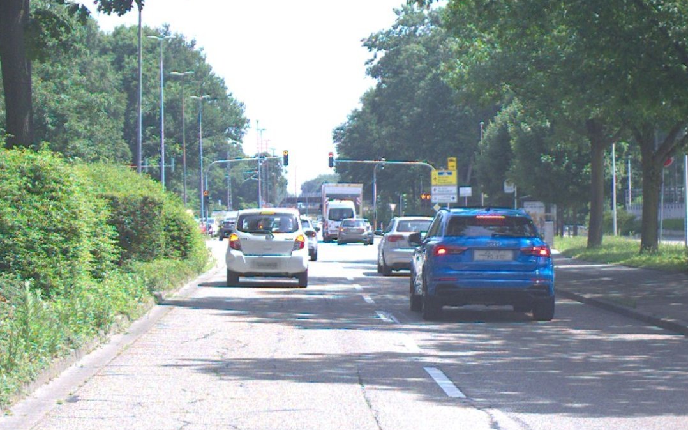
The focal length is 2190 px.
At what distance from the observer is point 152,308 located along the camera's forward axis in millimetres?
29192

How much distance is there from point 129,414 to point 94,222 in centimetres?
1180

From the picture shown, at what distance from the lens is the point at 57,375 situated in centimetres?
1806

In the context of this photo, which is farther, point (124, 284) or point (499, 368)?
point (124, 284)

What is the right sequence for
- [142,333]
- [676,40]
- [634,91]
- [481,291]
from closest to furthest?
[142,333], [481,291], [676,40], [634,91]

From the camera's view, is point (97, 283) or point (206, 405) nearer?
point (206, 405)

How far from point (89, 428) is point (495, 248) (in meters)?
15.0

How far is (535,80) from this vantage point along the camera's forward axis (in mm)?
61777

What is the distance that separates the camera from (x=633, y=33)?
1747 inches

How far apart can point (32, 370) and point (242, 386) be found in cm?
236

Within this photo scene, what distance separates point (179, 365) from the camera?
2143 cm

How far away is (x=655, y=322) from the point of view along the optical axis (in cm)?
3075

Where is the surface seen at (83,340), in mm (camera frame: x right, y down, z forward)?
(-2544, 1220, 21335)

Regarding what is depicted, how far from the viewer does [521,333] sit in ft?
90.7

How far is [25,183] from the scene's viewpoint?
26946 mm

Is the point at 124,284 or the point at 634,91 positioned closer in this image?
the point at 124,284

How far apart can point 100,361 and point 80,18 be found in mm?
16010

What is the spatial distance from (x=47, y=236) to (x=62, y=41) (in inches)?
398

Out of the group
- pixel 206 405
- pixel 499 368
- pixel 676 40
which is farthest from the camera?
pixel 676 40

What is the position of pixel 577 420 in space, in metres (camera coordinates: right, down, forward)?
(1.75, 1.53, 16.47)

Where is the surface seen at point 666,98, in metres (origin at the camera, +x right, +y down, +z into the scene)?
(7.18, -2.57, 48.96)

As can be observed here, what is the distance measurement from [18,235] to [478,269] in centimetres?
653

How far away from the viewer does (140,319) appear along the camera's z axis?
2682 centimetres
